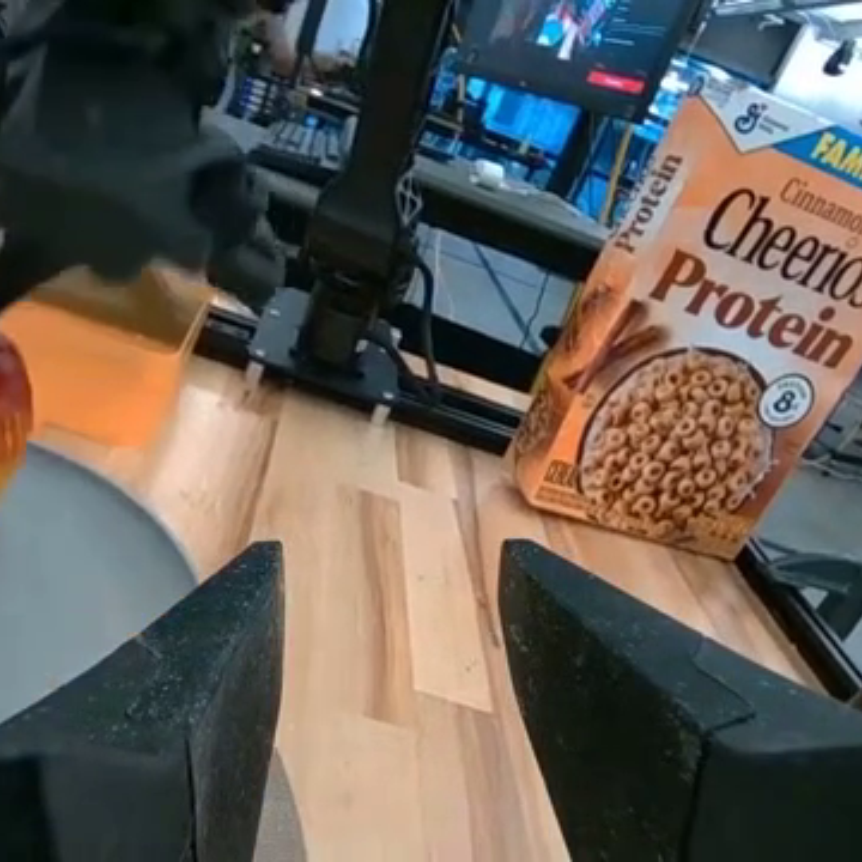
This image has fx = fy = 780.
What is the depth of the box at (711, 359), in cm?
50.5
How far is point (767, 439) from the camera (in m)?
0.573
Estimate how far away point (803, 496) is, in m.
3.489
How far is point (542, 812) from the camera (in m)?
0.332
